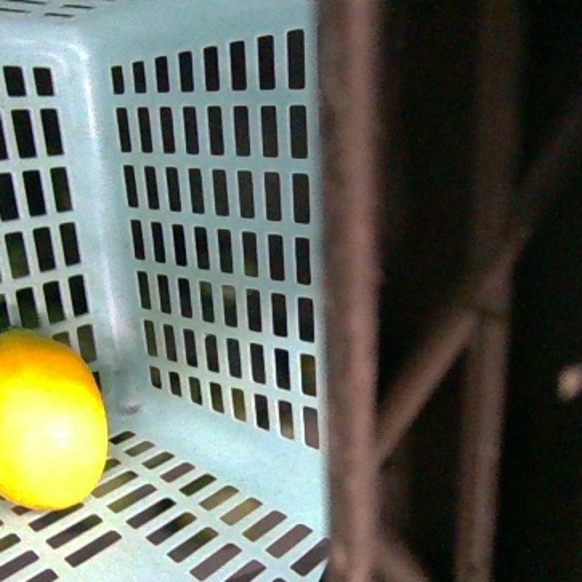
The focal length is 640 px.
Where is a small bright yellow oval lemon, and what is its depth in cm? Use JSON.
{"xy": [36, 420], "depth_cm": 27.0}
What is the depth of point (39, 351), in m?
0.282
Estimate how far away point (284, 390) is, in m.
0.295
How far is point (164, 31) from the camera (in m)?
0.271
